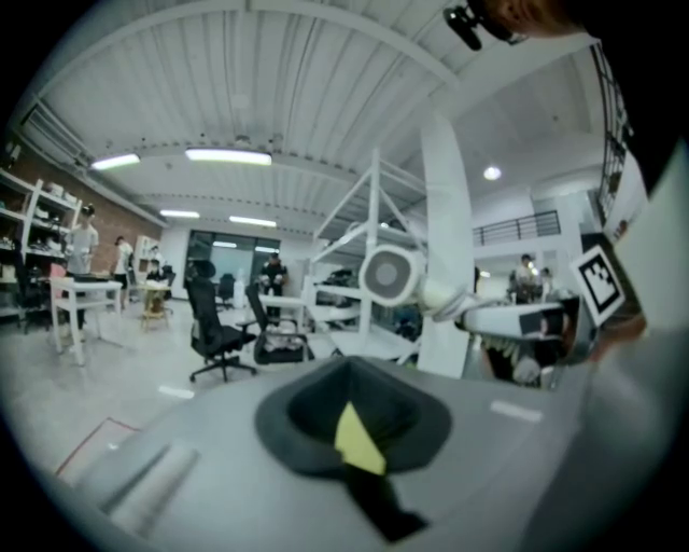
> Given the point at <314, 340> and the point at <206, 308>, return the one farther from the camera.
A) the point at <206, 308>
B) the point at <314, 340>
B
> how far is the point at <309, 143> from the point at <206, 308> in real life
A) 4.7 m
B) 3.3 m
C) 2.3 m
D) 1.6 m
C
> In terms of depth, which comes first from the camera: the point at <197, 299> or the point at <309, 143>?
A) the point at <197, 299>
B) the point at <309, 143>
A
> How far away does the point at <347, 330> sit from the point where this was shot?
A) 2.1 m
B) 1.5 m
B
